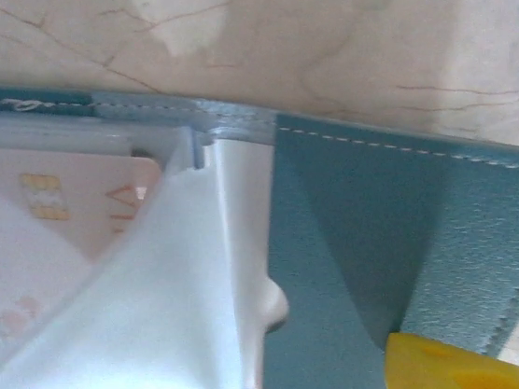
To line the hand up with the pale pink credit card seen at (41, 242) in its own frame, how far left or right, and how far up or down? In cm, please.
6.3 cm left, 2.4 cm up
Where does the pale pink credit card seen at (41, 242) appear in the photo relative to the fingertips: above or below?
above
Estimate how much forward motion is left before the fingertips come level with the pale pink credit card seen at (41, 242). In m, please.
0.014 m
